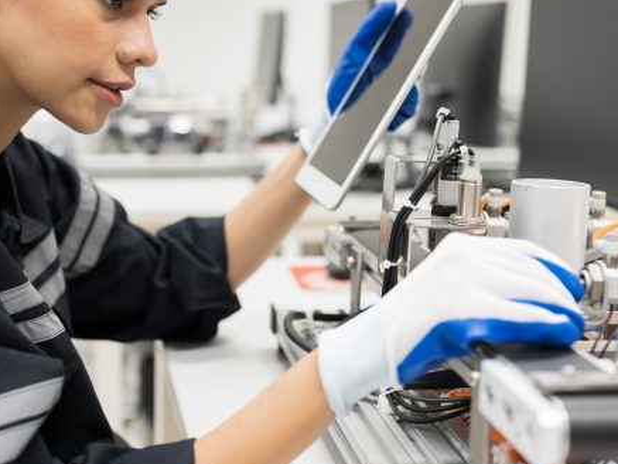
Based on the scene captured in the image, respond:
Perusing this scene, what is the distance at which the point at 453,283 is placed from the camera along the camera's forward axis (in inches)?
30.6

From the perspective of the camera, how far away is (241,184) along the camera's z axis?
284 cm

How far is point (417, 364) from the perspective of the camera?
801 mm

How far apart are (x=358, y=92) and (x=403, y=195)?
0.59 ft

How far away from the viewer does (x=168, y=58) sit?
481cm

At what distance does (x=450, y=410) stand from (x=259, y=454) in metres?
0.20

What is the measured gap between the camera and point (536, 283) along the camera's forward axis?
2.53ft

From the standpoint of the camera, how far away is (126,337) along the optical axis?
1.36 m

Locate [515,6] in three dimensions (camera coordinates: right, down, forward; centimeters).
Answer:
(107, -117, 480)

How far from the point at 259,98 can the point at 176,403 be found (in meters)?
2.75

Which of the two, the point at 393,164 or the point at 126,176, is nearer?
the point at 393,164

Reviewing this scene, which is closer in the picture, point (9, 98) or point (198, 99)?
point (9, 98)

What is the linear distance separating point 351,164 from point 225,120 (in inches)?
88.0

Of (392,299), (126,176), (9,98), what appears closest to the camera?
(392,299)

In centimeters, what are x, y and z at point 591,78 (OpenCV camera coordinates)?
(46, -25, 150)

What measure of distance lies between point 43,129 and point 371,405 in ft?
7.99

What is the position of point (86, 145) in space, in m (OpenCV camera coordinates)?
(-0.82, -0.32, 3.41)

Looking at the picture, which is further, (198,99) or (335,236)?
(198,99)

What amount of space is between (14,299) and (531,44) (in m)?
1.10

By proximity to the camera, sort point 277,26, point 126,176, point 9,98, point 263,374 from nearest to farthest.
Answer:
point 9,98 → point 263,374 → point 126,176 → point 277,26

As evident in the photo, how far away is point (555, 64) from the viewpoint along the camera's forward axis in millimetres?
1608

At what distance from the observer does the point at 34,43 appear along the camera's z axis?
954mm

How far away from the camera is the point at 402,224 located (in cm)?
100
